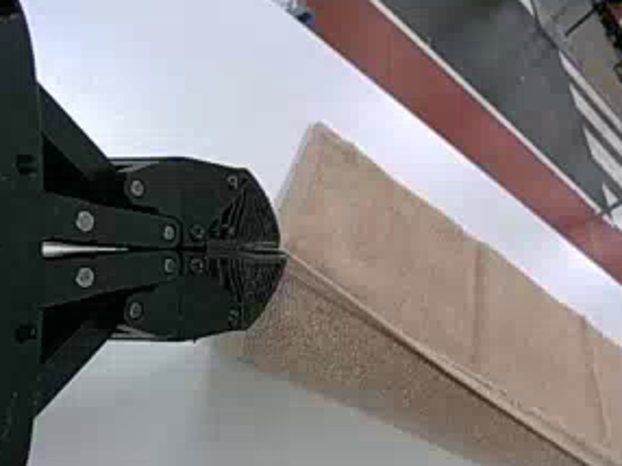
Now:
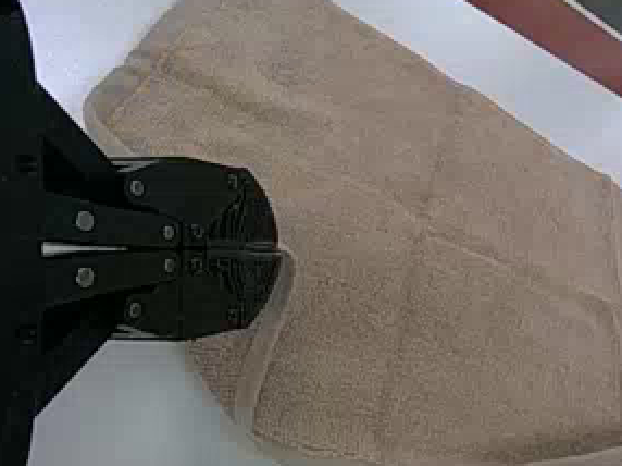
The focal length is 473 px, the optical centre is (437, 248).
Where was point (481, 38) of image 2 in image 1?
[446, 167]
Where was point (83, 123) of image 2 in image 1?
hidden
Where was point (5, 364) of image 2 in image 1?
on the gripper
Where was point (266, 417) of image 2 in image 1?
out of view
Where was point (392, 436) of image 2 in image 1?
out of view
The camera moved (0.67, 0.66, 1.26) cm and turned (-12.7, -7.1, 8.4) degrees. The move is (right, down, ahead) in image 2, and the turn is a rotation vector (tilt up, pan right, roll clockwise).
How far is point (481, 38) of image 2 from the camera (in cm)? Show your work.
In image 1: (446, 167)
Lens distortion: small
Without the rotation = (446, 167) rotated by (12.7, 7.1, -8.4) degrees = (487, 47)
Parallax in y = 47 - 38 = 9 px, too small to triangulate
Depth ≈ 49.0 cm
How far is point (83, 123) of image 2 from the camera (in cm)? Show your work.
In image 1: hidden, so can't triangulate
Depth ≈ 23.3 cm
